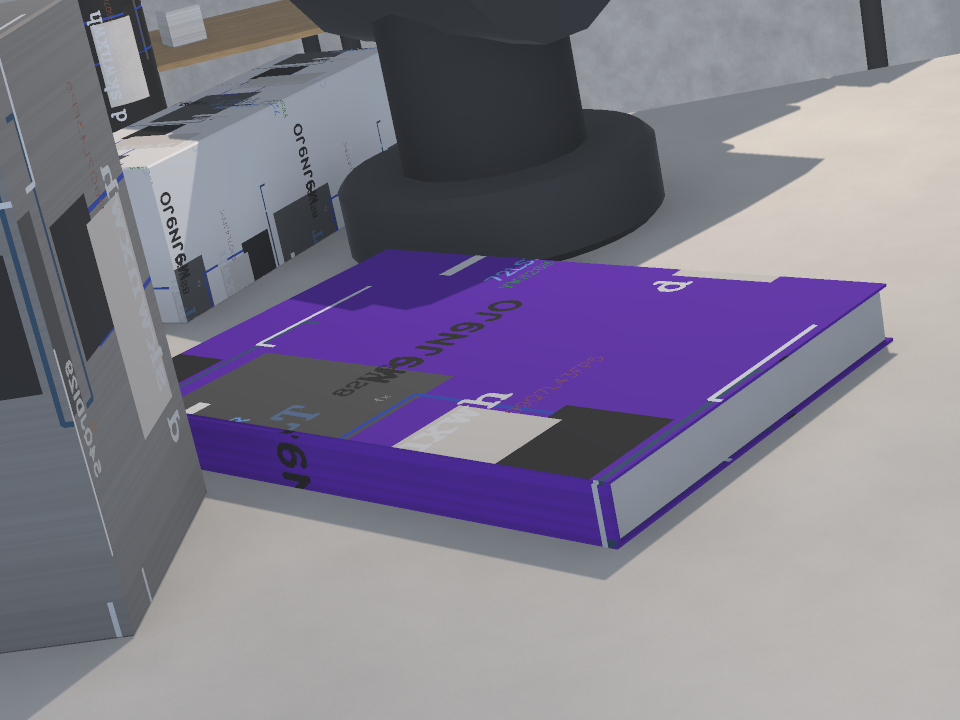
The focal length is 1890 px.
**Question:** Give me the range from the camera to the box near column 250, row 172. In mm, please. Format: JSON
**Answer:** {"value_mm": 834}

**Question:** Find which of the point at column 617, row 479 and the point at column 732, row 278 lies farther from the camera. Format: JSON
**Answer:** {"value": "point at column 732, row 278"}

**Question:** Can you measure the point at column 213, row 450 to the point at column 702, row 619? In mm, please. Format: JSON
**Answer:** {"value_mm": 215}

**Question:** Can you tell me whether the book near column 521, row 385 or the point at column 228, row 214 is closer to the camera? Format: JSON
**Answer:** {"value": "book near column 521, row 385"}

**Question:** From the viewpoint of this shot, is the point at column 671, row 700 under 1000 mm away? Format: JSON
**Answer:** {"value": true}

**Question:** Tell me whether the point at column 270, row 43 is closer to the camera than the point at column 213, row 450. Format: JSON
**Answer:** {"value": false}

